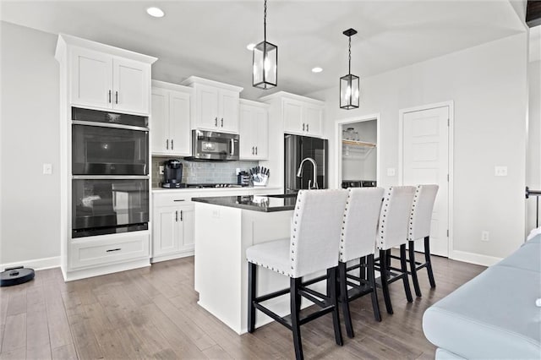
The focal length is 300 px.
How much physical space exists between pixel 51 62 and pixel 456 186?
17.3 feet

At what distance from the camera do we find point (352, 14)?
3.08m

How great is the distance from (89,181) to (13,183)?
0.85 m

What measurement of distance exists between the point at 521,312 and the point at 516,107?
3486mm

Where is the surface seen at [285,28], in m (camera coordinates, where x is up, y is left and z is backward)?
(1.70, -0.17, -3.37)

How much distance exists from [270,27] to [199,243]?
246 centimetres

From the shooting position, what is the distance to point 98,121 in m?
3.32

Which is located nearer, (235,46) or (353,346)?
(353,346)

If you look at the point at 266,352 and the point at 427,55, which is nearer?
the point at 266,352

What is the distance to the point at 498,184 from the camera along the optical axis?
364cm

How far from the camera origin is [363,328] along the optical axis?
218 cm

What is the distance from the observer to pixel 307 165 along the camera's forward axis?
5.32 m

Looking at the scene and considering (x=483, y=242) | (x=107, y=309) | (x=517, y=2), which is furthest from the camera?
(x=483, y=242)

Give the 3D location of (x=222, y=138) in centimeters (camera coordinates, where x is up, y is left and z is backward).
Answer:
(64, 73, -462)

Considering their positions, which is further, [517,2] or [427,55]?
[427,55]

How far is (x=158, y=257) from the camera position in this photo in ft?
12.6

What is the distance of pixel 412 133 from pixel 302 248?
3.46 meters

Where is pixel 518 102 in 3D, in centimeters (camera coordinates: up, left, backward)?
(90, -288, -350)

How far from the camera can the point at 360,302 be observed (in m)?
2.63

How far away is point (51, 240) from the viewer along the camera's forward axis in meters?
3.55

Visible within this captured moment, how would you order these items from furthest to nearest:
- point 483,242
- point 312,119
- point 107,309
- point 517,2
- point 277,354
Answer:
point 312,119 > point 483,242 > point 517,2 > point 107,309 > point 277,354

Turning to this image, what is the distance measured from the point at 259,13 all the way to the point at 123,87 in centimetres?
176

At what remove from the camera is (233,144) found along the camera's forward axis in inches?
187
